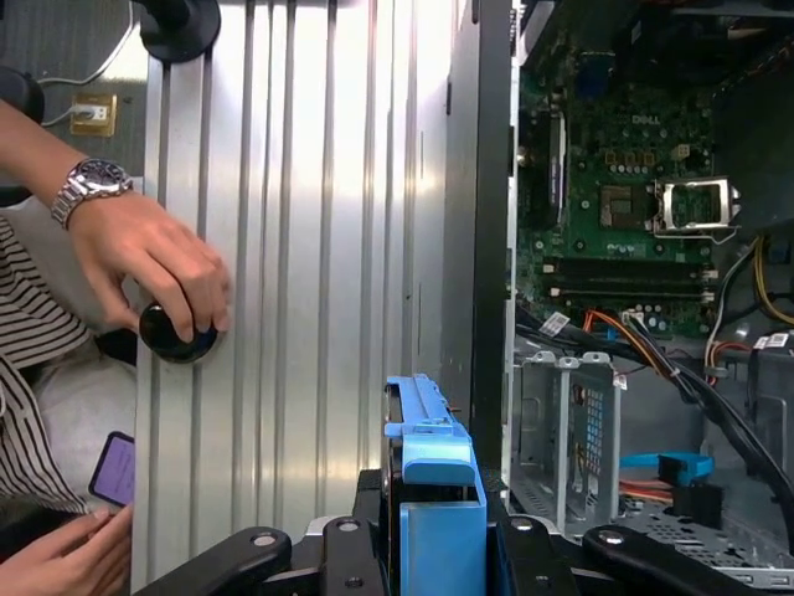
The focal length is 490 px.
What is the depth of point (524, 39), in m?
0.42
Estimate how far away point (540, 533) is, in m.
0.11
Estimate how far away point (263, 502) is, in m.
0.46
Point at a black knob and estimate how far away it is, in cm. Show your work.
Pixel: (175, 337)
Endpoints: (140, 323), (208, 351)
Span in the image = √((208 - 140)² + (351 - 323)²) = 74 px
Real span ≈ 6.1 cm
Distance = focal length × real span / span in the image = 490 × 6.1 / 74 = 40.4 cm
